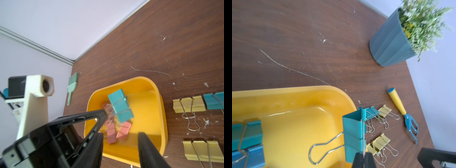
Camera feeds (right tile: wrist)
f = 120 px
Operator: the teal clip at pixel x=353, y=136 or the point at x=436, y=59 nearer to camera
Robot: The teal clip at pixel x=353, y=136
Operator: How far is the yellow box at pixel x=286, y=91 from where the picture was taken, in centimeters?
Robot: 14.9cm
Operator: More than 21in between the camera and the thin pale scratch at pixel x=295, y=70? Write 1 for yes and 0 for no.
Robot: 0
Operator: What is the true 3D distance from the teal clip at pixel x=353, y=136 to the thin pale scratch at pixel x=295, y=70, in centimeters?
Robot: 17.1cm
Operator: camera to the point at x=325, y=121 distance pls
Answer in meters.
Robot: 0.227m
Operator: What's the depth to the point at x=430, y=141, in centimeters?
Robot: 45.2cm
